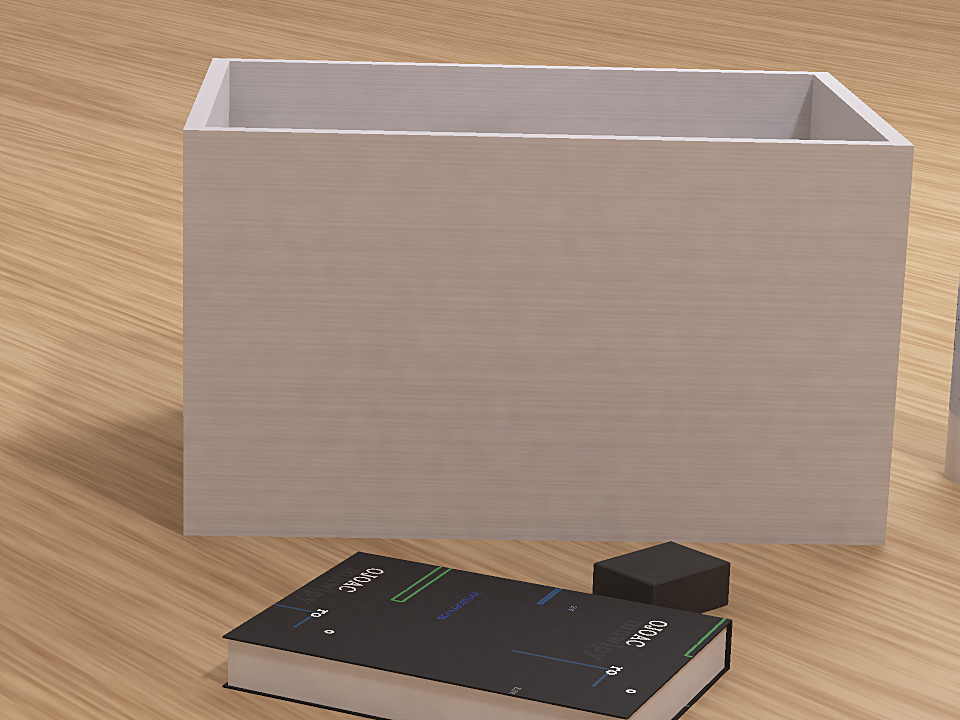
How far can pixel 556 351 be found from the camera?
4.441 feet

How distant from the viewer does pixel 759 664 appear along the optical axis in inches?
47.77

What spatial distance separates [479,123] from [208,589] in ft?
1.338

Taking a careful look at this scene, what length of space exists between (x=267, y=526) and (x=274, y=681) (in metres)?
0.225

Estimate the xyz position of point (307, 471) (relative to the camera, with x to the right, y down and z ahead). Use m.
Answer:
(-0.092, 0.060, 1.365)

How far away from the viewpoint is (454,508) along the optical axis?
1.374 meters

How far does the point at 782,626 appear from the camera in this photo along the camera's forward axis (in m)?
1.264

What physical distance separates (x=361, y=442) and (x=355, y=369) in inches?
1.59

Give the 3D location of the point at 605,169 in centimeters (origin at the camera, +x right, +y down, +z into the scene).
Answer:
(6.5, -9.9, 132.9)

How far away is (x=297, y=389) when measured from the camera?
4.439 ft

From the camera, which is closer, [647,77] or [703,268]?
[703,268]

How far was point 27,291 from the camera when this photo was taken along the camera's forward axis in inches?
74.82

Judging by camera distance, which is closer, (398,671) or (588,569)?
(398,671)

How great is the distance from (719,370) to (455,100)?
301mm

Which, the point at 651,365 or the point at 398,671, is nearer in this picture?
the point at 398,671

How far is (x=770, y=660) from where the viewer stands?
1219 millimetres

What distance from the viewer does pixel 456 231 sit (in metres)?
1.335

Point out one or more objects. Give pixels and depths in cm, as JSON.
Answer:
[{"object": "block", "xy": [665, 578], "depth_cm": 125.7}]
